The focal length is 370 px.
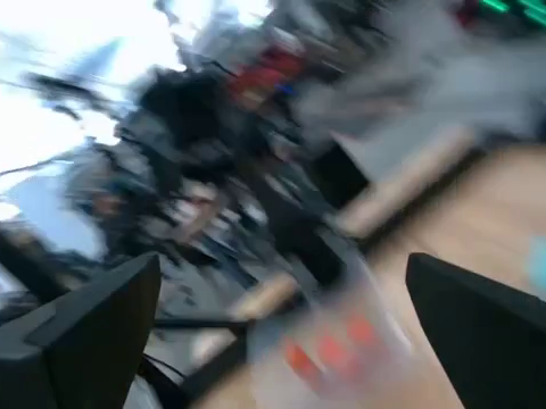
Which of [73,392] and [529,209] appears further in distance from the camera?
[529,209]

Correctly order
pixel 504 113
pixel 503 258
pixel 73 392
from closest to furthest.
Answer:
pixel 73 392, pixel 503 258, pixel 504 113

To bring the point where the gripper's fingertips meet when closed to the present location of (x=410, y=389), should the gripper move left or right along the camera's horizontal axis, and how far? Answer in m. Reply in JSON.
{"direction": "right", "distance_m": 0.143}

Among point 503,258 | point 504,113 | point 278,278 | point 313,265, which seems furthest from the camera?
point 504,113

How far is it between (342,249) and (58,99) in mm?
3746

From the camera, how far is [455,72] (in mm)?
3594

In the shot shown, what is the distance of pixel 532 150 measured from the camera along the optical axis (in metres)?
0.569

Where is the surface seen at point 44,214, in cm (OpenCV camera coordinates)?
(-232.6, 9.8, 359.9)

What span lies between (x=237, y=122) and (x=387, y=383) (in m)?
0.339

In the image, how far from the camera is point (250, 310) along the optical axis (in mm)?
728

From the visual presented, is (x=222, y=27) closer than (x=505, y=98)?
No

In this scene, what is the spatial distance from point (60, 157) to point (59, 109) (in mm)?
468

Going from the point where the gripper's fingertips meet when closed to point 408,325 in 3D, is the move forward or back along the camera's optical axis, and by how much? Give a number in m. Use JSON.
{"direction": "forward", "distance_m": 0.359}

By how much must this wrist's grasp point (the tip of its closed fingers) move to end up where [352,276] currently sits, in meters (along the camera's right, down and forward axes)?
(0.109, 0.087, 0.431)

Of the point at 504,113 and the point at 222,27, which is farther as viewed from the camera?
the point at 222,27

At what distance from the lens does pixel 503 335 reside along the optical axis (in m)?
0.072

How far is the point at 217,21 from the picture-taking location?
3.576 metres

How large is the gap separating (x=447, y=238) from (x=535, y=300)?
1.677ft

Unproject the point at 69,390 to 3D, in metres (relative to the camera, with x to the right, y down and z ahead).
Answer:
(-0.035, 0.032, 0.060)

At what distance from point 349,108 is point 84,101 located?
2.697m

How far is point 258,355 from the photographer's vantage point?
0.509 metres

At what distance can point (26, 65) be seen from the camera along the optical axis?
335.0 cm

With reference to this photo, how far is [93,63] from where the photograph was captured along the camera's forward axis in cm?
346.7

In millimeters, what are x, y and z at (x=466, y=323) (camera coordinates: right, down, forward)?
(43, 26, 82)

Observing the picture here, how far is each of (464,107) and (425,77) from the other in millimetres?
1161

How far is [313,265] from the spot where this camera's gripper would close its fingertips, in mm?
528

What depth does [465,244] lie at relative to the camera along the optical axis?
1.679 ft
